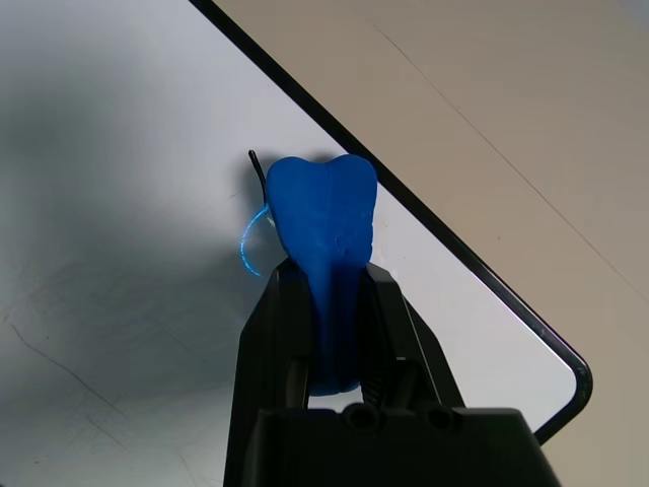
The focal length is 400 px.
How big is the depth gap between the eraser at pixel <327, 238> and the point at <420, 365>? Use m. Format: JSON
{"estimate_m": 0.037}
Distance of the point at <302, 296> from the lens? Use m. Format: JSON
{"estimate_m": 0.099}
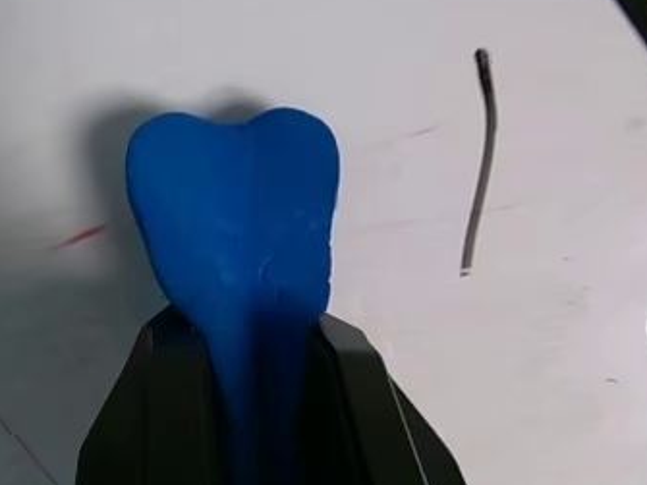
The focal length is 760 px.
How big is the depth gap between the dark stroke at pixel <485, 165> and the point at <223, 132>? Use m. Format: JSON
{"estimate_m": 0.028}
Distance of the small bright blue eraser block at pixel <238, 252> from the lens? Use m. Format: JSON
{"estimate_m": 0.118}
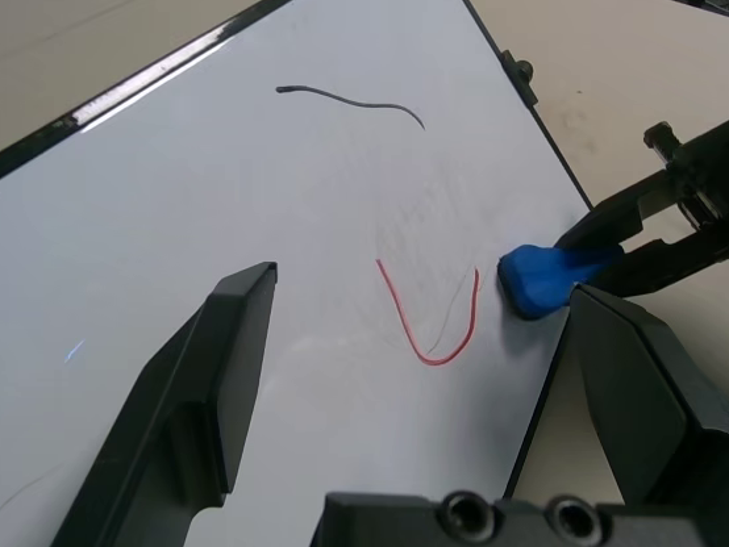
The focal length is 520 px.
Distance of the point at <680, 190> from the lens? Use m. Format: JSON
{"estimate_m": 0.231}
